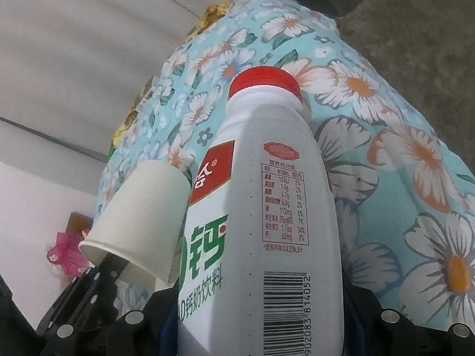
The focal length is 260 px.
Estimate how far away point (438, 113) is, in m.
0.53
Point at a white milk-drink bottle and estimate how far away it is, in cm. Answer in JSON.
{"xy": [262, 326], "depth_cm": 7.6}
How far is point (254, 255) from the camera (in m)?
0.09
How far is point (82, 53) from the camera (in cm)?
71.0
